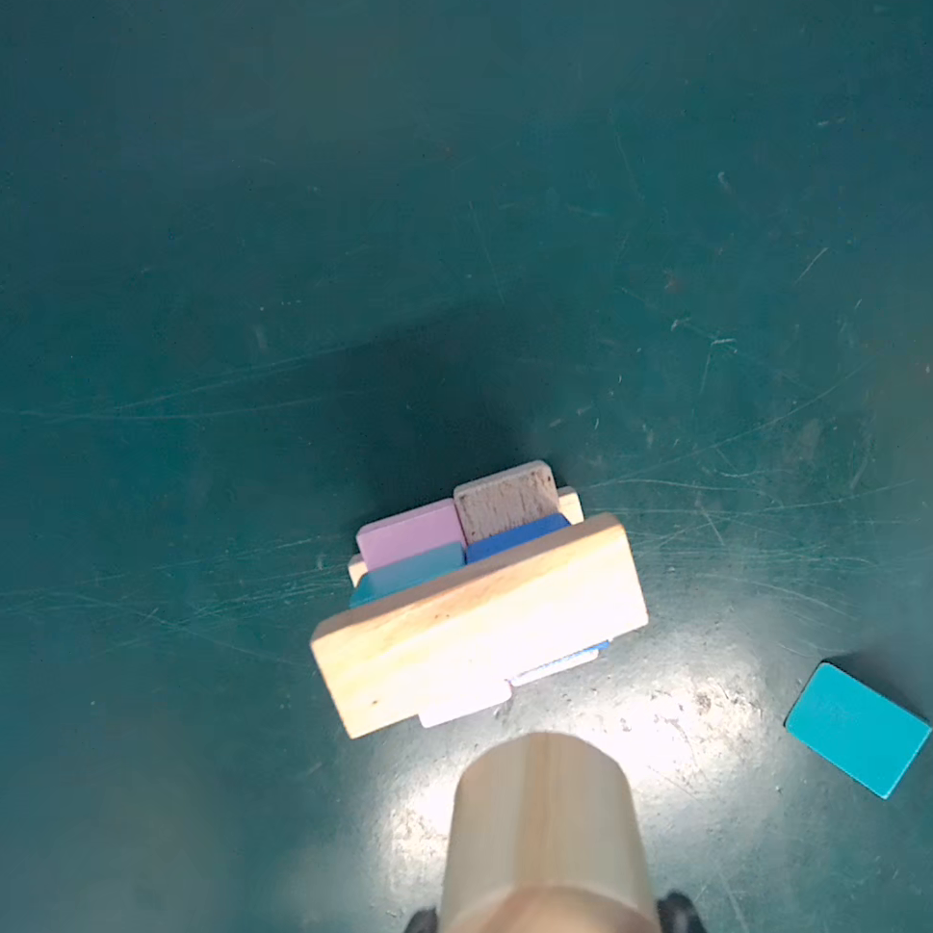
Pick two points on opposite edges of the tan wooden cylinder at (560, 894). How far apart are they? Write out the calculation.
Actual size ≈ 2.9 cm
Edge pixels: (443, 894), (652, 894)
Size in the image = 652 - 443 = 209 px
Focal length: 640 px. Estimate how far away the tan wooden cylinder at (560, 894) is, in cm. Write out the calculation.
Distance = focal length × actual size / size in the image = 640 × 2.9 / 209 = 8.9 cm
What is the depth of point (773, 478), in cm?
23.0
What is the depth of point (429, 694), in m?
0.151
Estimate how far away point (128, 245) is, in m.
0.188
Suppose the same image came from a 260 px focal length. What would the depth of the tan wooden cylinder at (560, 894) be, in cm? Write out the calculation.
Distance = focal length × actual size / size in the image = 260 × 2.9 / 209 = 3.6 cm
